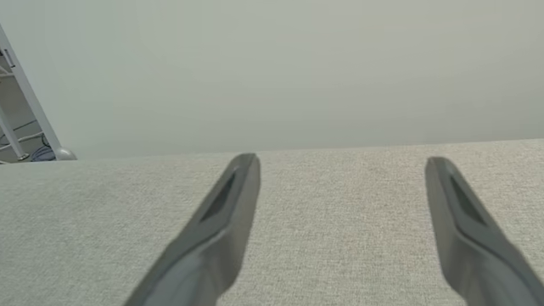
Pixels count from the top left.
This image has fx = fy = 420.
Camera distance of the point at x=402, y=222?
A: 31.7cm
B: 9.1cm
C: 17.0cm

A

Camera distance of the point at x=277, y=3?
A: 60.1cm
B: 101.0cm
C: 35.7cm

A

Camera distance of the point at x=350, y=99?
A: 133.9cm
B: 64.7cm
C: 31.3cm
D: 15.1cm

B

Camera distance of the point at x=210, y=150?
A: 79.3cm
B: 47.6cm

A

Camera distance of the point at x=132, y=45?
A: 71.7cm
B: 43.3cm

A

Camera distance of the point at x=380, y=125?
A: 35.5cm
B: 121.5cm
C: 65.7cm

C

